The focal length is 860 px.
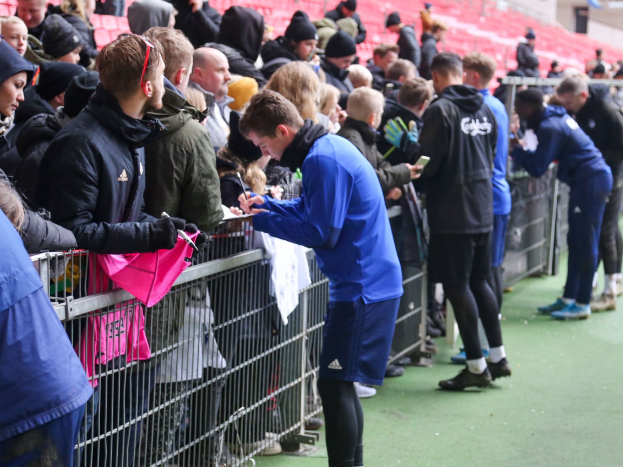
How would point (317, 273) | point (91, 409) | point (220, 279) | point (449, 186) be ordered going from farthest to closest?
point (449, 186), point (317, 273), point (220, 279), point (91, 409)

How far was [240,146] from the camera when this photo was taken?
4.18 metres

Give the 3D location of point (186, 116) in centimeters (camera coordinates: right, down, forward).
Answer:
(-51, -48, 352)

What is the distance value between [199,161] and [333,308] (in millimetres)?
853

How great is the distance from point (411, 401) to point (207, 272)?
228 centimetres

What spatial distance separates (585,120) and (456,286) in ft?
11.2

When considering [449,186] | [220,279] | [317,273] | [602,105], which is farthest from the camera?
[602,105]

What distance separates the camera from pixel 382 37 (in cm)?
2006

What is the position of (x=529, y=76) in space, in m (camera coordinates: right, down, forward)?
(3.48, -2.51, 13.95)

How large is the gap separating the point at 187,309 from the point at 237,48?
349 centimetres

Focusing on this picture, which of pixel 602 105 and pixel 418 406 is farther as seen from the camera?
pixel 602 105

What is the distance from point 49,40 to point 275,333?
7.80 ft

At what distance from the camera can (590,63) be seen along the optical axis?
17189 mm

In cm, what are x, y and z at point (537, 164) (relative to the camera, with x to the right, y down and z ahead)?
(190, -58, 738)

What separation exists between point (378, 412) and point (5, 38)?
3.06 m

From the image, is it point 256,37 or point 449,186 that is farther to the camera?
point 256,37

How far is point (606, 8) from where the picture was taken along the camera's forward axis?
145 feet

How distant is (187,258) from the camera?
327 cm

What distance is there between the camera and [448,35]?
82.0ft

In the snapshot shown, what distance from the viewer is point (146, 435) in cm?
325

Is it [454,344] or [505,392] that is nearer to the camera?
[505,392]

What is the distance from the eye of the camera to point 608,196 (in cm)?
767

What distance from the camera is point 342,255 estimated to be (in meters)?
3.66
